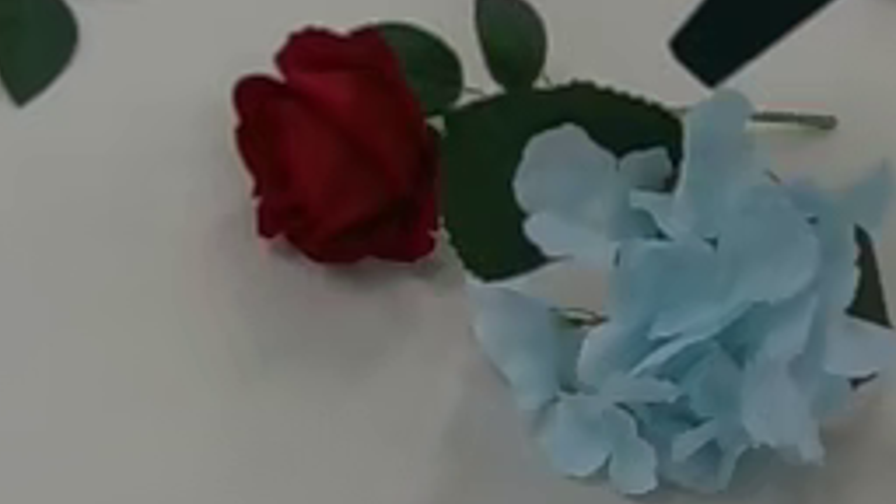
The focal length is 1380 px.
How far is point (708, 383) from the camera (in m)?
0.460
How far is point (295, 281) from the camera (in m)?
0.520
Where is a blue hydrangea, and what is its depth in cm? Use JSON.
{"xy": [729, 306], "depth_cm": 43.9}
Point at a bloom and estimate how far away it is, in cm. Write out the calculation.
Position in the image: (337, 152)
Edges: (330, 32), (343, 262)
Apparent span = sqrt((343 - 330)**2 + (262 - 32)**2) = 230 px
Physical span ~ 8.6 cm
Depth = focal length * physical span / apparent span = 1380 * 8.6 / 230 = 51.6 cm
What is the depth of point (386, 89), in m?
0.508
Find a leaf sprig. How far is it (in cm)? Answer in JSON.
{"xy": [29, 33], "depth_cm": 55.3}
